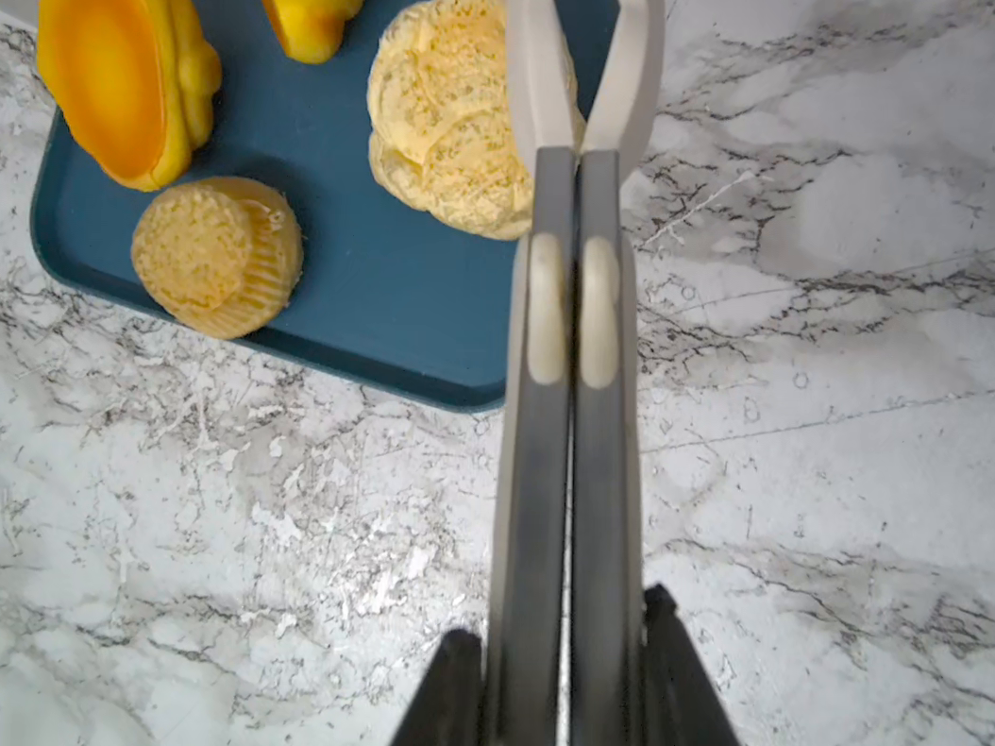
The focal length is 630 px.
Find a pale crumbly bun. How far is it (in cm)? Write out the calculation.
Pixel: (214, 249)
Endpoints: (143, 214), (292, 288)
Size in pixels = sqrt((292 - 143)^2 + (288 - 214)^2) = 166 px
Actual size ≈ 6.6 cm
Distance from the camera = focal length * actual size / size in pixels = 630 * 6.6 / 166 = 25.0 cm
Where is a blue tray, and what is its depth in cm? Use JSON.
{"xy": [397, 313], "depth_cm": 28.0}
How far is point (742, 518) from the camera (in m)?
0.247
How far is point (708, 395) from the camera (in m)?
0.254
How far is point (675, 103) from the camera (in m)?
0.267
